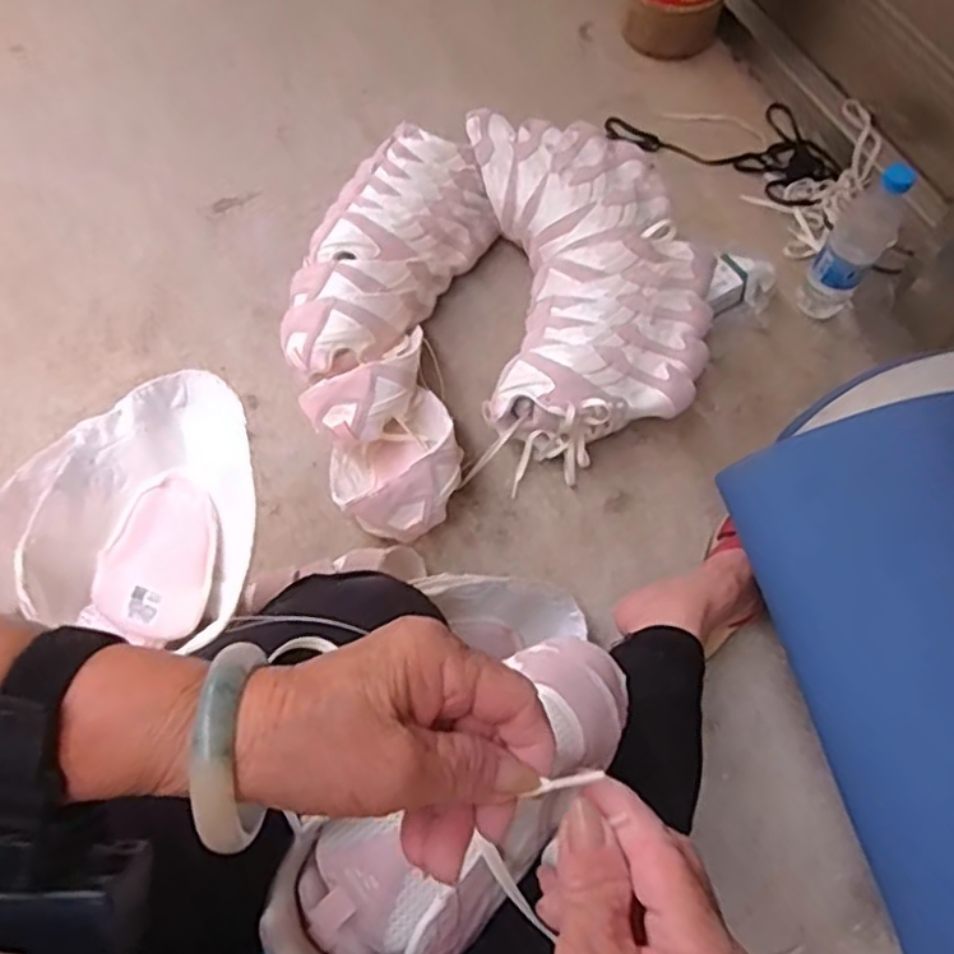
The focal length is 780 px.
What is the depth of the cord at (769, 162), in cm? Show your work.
Endpoints: (606, 119), (818, 202)
True size ≈ 34.2 cm
Size in the image = sqrt((818 - 606)^2 + (202 - 119)^2) = 228 px
Distance from the camera = focal length * true size / size in the image = 780 * 34.2 / 228 = 117.0 cm
